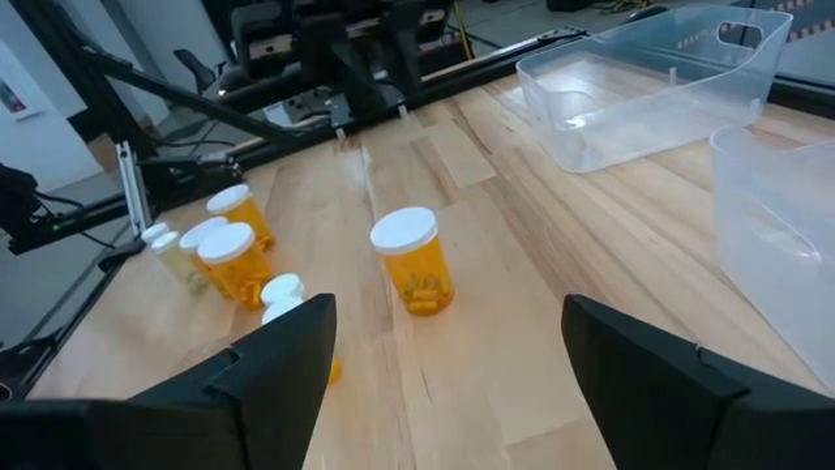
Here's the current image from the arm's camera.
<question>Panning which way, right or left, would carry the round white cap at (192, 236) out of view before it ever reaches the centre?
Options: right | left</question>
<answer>right</answer>
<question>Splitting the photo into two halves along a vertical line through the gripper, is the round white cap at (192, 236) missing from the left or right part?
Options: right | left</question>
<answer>right</answer>
